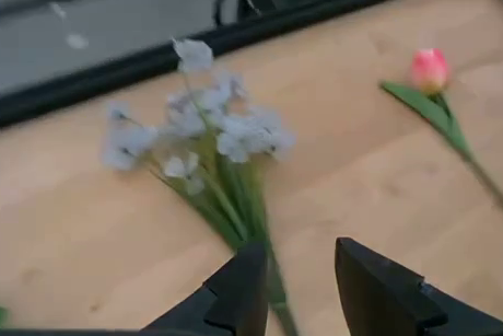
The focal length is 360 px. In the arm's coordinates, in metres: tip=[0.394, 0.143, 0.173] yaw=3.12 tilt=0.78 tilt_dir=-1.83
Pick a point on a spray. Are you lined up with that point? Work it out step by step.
Spray: pixel (200, 131)
Spot straight below the gripper: (229, 311)
Error right in the picture ~ -0.033 m
Error up in the picture ~ 0.133 m
Picture right, in the arm's axes = (cos(yaw), sin(yaw)) = (cos(3.12), sin(3.12)) = (-1.000, 0.022)
Picture up, in the arm's axes = (-sin(yaw), cos(yaw)) = (-0.022, -1.000)
Move = error right * picture right + error up * picture up = -0.033 * (-1.000, 0.022) + 0.133 * (-0.022, -1.000) = (0.030, -0.134) m
Goal = tip + move = (0.394, 0.143) + (0.030, -0.134) = (0.424, 0.009) m
Length of the move = sqrt(0.030**2 + (-0.134)**2) = 0.137 m
Lined up (within 0.02 m)? 0.137 >= 0.02, so no
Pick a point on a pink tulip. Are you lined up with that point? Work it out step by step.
Pink tulip: pixel (430, 70)
Spot straight below the gripper: (229, 311)
Error right in the picture ~ 0.184 m
Error up in the picture ~ 0.226 m
Picture right, in the arm's axes = (cos(yaw), sin(yaw)) = (cos(3.12), sin(3.12)) = (-1.000, 0.022)
Picture up, in the arm's axes = (-sin(yaw), cos(yaw)) = (-0.022, -1.000)
Move = error right * picture right + error up * picture up = 0.184 * (-1.000, 0.022) + 0.226 * (-0.022, -1.000) = (-0.189, -0.222) m
Goal = tip + move = (0.394, 0.143) + (-0.189, -0.222) = (0.205, -0.079) m
Length of the move = sqrt((-0.189)**2 + (-0.222)**2) = 0.292 m
Lined up (within 0.02 m)? 0.292 >= 0.02, so no
